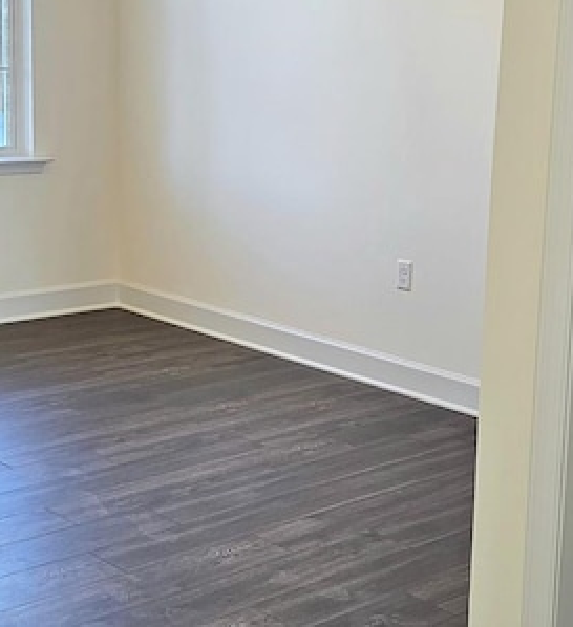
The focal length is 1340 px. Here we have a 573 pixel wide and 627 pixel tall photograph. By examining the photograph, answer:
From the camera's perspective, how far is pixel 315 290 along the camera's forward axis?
5761 mm

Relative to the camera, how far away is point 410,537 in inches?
150

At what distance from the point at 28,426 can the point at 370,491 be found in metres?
1.35

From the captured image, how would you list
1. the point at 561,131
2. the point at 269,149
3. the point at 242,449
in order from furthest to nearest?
1. the point at 269,149
2. the point at 242,449
3. the point at 561,131

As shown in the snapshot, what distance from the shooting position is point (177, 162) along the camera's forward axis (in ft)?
21.0

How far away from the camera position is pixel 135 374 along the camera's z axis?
5567mm

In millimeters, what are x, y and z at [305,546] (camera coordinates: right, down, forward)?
(53, 656, 3739)

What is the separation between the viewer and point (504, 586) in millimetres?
2394

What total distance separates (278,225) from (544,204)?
12.1 ft

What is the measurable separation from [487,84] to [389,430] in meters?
1.31

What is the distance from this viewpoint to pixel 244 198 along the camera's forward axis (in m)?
6.05

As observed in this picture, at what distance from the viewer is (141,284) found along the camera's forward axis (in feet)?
22.0

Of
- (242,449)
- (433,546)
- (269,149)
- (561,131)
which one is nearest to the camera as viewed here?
(561,131)

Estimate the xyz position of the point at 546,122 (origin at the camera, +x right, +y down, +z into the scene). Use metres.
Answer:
(0.43, -0.31, 2.23)

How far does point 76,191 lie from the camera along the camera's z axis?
6.64 m

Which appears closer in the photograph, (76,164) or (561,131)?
(561,131)

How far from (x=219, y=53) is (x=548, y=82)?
399 centimetres

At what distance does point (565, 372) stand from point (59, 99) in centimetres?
464

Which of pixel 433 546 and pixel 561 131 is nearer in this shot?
pixel 561 131

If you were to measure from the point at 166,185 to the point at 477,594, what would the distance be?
4.30 m

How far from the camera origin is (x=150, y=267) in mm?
6660

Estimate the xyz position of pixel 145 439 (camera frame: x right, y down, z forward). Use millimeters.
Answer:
(-493, 443, 4690)

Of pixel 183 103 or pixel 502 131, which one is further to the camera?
pixel 183 103
